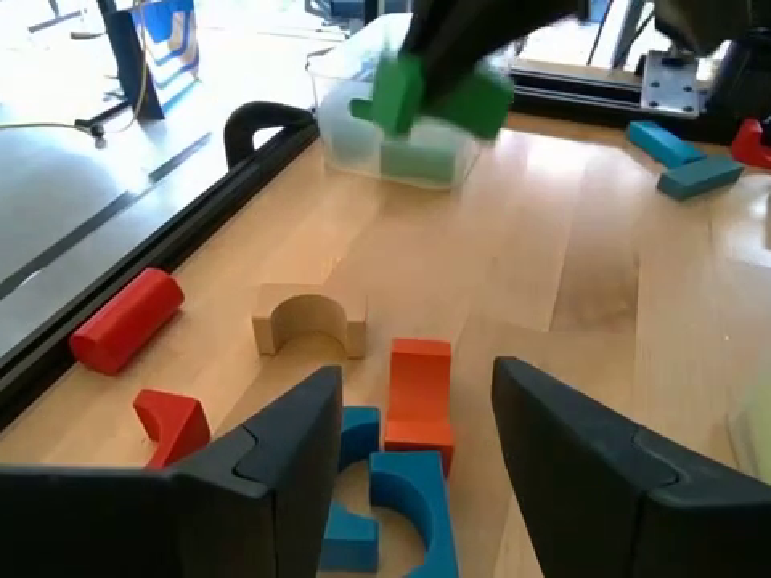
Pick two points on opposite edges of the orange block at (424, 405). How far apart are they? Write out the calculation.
Physical size ≈ 2.9 cm
Endpoints: (390, 403), (449, 408)
Apparent size = √((449 − 390)² + (408 − 403)²) = 59 px
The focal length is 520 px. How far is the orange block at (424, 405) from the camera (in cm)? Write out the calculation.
Distance = focal length × physical size ÷ apparent size = 520 × 2.9 ÷ 59 = 25.6 cm
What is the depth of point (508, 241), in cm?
37.5
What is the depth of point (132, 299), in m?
0.29
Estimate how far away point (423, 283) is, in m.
0.34
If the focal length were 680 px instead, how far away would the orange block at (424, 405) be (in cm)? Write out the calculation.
Distance = focal length × physical size ÷ apparent size = 680 × 2.9 ÷ 59 = 33.4 cm
